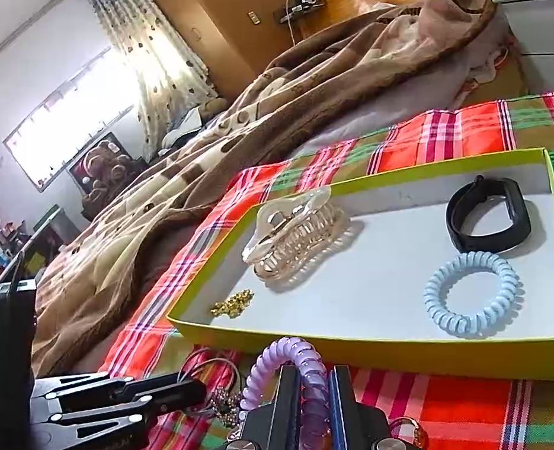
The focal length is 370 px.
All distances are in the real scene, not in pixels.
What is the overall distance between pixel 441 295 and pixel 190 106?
272.2 cm

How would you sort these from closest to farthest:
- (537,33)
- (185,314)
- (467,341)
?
(467,341) < (185,314) < (537,33)

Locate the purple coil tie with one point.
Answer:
(316, 392)

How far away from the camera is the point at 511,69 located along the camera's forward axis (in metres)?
0.711

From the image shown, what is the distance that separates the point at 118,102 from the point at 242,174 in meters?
2.389

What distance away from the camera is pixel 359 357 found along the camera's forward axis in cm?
17.2

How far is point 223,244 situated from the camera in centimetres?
34.3

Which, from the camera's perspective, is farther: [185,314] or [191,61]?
[191,61]

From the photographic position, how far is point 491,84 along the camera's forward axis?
71.1cm

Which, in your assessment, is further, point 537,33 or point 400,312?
point 537,33

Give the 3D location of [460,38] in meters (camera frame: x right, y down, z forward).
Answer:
(0.371, -0.418, 0.635)

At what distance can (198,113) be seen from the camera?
2474mm

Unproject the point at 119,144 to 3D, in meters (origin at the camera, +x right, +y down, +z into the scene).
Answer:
(-1.123, -0.604, 2.406)

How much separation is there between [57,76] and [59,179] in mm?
796

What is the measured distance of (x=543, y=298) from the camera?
0.145 m

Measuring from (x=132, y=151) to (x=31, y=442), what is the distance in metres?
2.602

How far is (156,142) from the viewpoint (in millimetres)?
2481

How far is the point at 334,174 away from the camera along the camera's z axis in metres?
0.381
